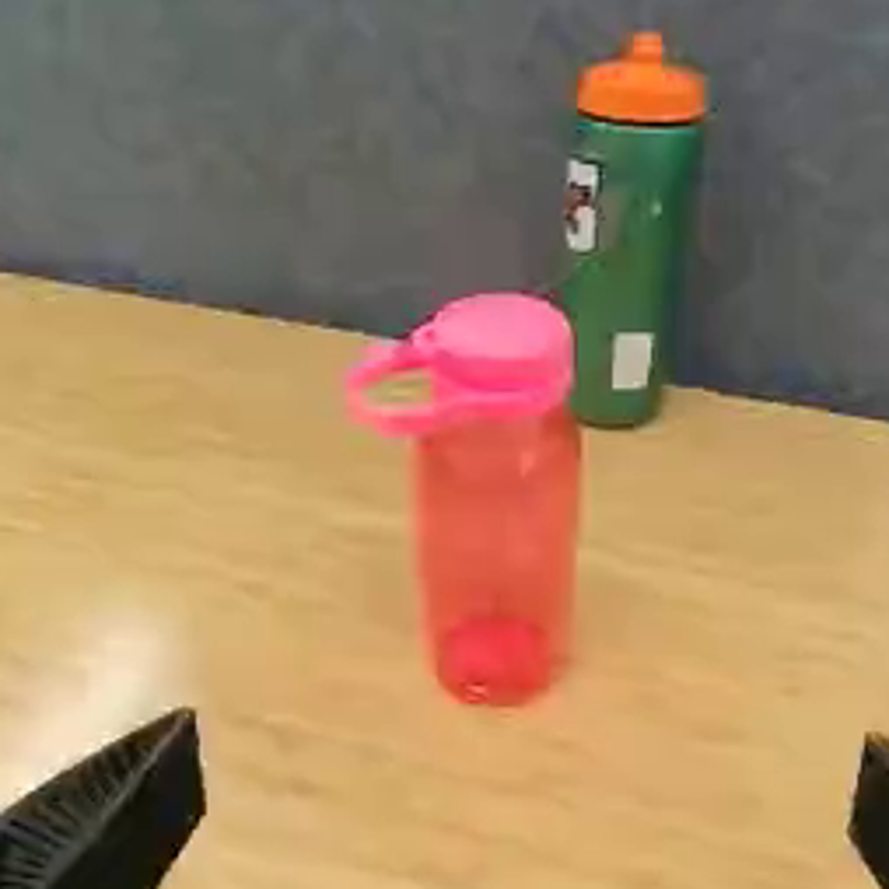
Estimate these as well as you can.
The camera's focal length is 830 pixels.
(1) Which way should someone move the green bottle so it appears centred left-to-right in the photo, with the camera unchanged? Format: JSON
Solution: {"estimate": "left"}
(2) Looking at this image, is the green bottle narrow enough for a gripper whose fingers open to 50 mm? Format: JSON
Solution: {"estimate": false}
